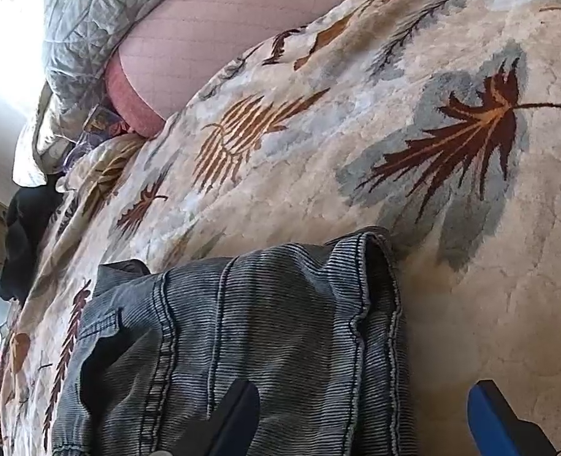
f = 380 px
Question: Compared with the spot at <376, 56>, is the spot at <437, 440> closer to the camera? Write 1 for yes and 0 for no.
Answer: 1

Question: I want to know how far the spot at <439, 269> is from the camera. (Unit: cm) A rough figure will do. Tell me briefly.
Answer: 15 centimetres or so.

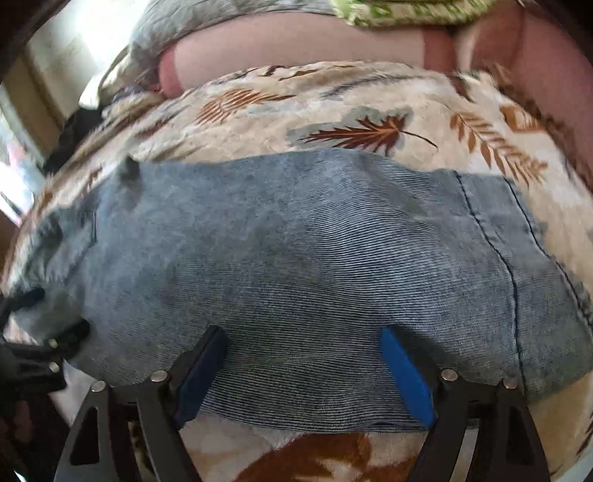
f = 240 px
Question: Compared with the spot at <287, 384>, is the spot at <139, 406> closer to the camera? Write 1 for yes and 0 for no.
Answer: 1

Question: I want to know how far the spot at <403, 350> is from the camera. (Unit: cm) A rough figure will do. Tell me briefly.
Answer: 8 centimetres or so.

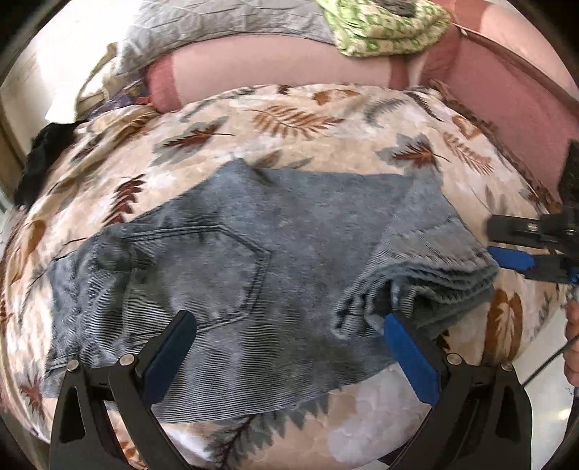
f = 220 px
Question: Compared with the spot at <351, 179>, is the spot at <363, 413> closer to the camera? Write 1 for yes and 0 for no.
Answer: 1

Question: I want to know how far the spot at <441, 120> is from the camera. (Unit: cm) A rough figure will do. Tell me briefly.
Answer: 39 centimetres or so.

